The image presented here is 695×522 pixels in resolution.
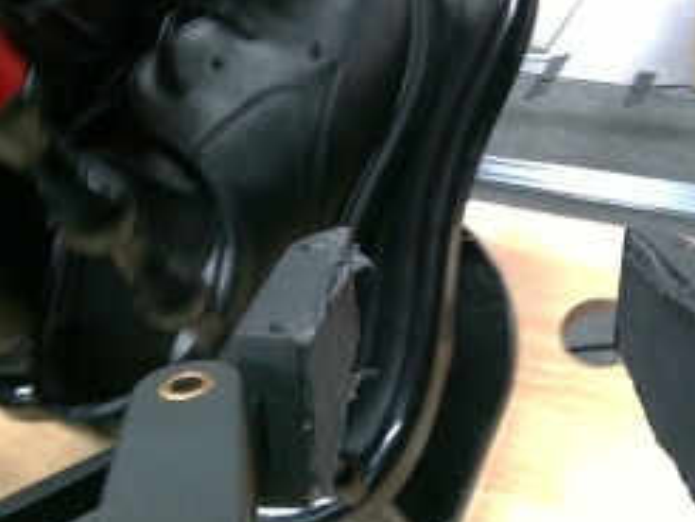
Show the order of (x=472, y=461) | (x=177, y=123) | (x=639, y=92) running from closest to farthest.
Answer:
(x=177, y=123) → (x=472, y=461) → (x=639, y=92)

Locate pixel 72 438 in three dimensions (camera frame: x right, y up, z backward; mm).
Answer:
(-185, -121, -455)

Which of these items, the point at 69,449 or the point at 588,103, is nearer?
the point at 69,449

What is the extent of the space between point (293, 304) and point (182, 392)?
17mm

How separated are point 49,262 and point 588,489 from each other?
0.28 metres

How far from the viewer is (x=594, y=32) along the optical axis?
5.436 feet

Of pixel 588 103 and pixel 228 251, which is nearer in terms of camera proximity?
pixel 228 251

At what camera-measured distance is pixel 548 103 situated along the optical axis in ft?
4.99

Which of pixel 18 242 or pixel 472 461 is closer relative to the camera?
pixel 18 242

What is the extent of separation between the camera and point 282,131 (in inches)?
8.63

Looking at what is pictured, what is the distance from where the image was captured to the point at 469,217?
0.46 meters

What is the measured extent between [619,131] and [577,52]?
0.38m

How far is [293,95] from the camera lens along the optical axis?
0.729 ft

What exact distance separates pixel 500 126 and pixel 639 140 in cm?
34.9

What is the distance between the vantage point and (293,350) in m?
0.07

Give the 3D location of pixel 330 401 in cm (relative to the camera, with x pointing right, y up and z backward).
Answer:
(-0.2, -1.9, -8.4)

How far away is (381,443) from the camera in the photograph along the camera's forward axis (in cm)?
23.8

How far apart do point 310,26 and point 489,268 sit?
222 millimetres

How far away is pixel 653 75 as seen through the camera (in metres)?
1.46

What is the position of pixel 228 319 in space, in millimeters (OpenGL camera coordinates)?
(-38, -19, -209)

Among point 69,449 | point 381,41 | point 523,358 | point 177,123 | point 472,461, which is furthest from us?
point 69,449

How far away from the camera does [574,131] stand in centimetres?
142.4
